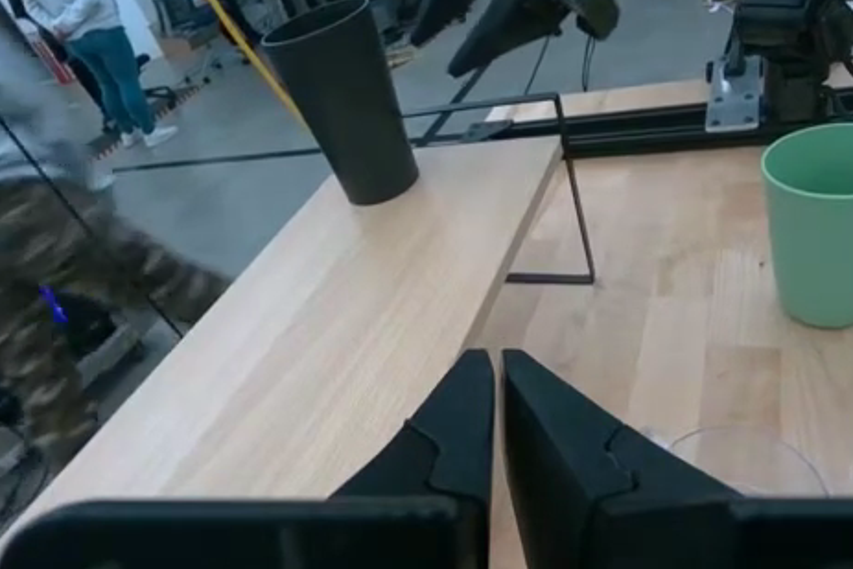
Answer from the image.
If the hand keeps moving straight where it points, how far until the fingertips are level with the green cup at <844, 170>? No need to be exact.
Close to 30 centimeters.
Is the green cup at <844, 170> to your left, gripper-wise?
nope
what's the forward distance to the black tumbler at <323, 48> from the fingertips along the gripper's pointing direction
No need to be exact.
Something like 30 centimeters.
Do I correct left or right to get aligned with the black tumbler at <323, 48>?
Confirmed: left.
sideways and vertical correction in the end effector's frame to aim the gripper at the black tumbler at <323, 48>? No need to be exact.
Shift 9 centimeters left and 6 centimeters up.
